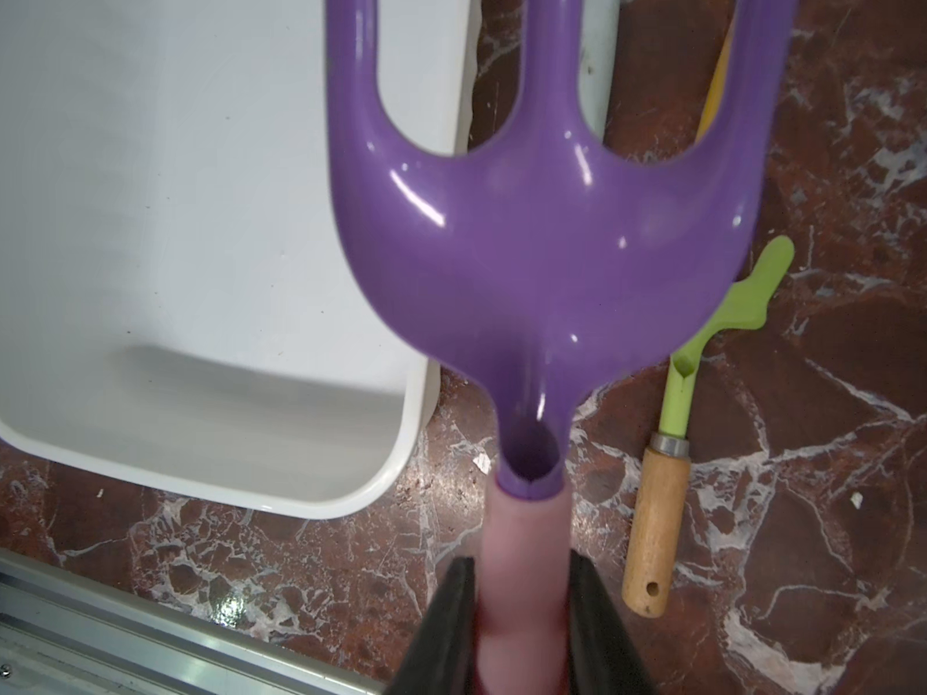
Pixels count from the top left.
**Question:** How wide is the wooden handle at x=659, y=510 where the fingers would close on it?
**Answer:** 2.3 cm

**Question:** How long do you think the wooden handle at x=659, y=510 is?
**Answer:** 7.7 cm

